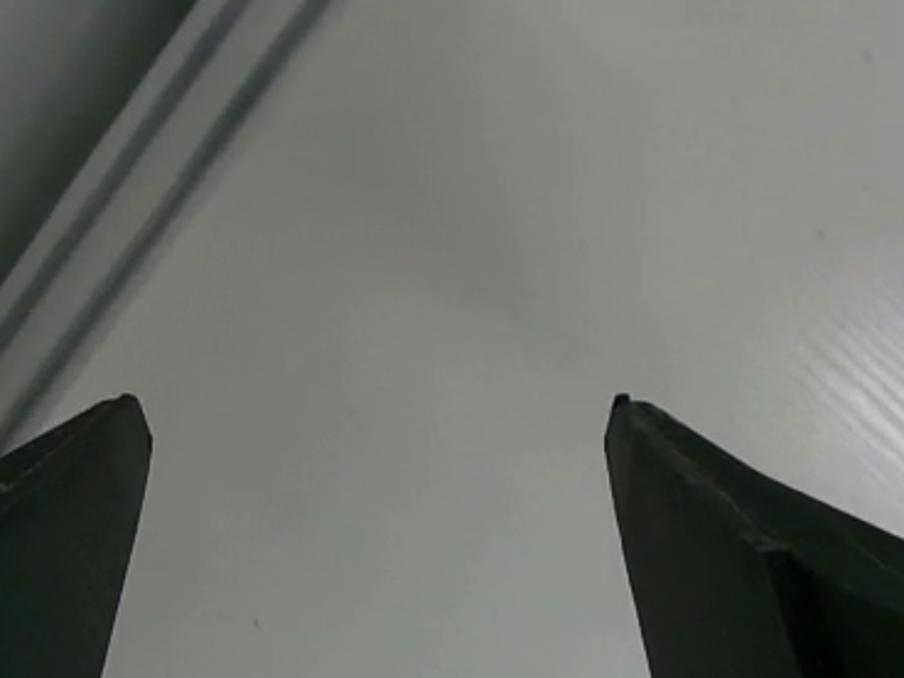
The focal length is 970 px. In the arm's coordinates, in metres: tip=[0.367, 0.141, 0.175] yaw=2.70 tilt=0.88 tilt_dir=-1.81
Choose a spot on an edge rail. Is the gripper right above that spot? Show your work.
Edge rail: at (234, 74)
Going straight down, the gripper lands at: (515, 344)
Offset right in the picture ≈ -0.097 m
Offset up in the picture ≈ 0.092 m
Picture right, in the arm's axes = (cos(yaw), sin(yaw)) = (cos(2.70), sin(2.70)) = (-0.904, 0.427)
Picture up, in the arm's axes = (-sin(yaw), cos(yaw)) = (-0.427, -0.904)
Move = offset right * picture right + offset up * picture up = -0.097 * (-0.904, 0.427) + 0.092 * (-0.427, -0.904) = (0.048, -0.125) m
Target = tip + move = (0.367, 0.141) + (0.048, -0.125) = (0.415, 0.016) m
Distance to move = sqrt(0.048^2 + (-0.125)^2) = 0.134 m
Lined up (within 0.02 m)? 0.134 >= 0.02, so no
